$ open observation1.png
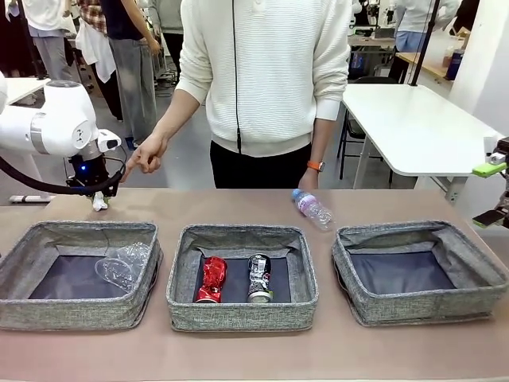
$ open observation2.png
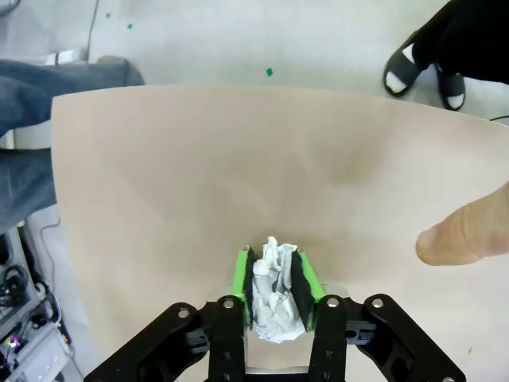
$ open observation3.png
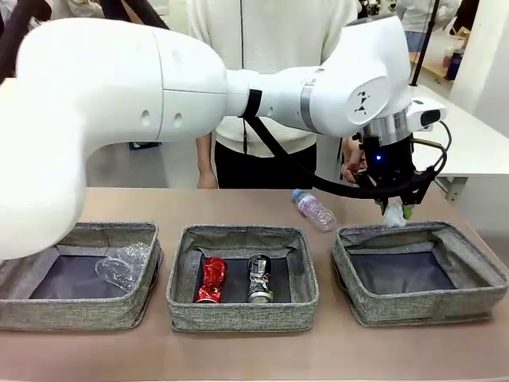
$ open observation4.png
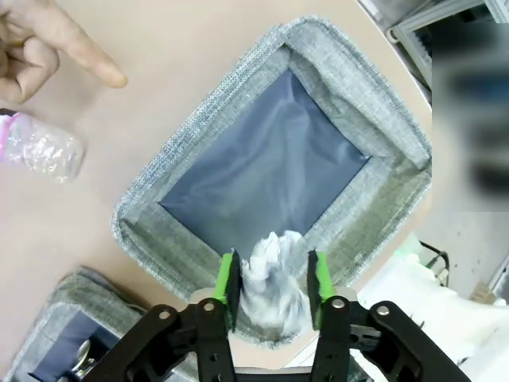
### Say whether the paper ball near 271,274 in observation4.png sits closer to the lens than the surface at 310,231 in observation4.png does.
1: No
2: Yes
2

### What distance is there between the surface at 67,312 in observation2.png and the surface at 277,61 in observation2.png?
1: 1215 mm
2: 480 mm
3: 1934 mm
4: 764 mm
3

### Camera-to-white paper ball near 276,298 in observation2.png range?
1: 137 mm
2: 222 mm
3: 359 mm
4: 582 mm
1

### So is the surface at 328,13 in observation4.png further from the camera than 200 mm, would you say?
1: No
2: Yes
2

